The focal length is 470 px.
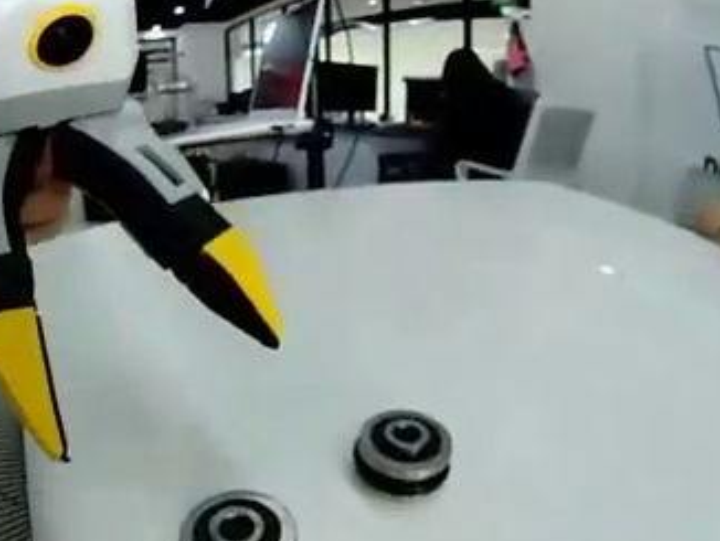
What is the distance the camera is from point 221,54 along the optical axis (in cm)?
460.0

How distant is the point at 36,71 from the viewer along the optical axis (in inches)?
5.06

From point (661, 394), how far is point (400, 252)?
0.296 m

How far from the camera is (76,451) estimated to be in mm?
184

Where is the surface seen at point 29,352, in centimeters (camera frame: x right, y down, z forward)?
(-10.9, 2.4, 12.6)

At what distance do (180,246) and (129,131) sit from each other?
60 mm

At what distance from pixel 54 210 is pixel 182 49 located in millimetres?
5039

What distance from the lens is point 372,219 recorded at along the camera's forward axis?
62.5cm

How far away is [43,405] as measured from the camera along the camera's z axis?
0.123 metres

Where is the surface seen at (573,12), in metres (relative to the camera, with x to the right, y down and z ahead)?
(1.237, -1.484, 2.157)

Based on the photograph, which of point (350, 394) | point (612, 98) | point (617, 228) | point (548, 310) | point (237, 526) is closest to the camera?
point (237, 526)

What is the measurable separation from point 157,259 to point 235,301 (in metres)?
0.040

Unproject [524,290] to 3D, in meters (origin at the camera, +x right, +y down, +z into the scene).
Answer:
(0.157, 0.015, 0.427)

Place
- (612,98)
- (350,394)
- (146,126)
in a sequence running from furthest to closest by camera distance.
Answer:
(612,98)
(350,394)
(146,126)

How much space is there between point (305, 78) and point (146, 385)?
632 mm

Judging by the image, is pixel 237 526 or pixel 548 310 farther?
pixel 548 310

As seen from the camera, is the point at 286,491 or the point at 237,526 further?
the point at 286,491

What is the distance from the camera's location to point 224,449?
20.2 cm

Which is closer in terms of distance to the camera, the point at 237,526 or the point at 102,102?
the point at 237,526

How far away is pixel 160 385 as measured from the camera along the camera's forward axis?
0.804ft

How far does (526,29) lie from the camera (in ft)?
7.771

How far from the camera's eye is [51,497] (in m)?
0.154

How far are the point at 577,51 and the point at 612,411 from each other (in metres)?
2.590
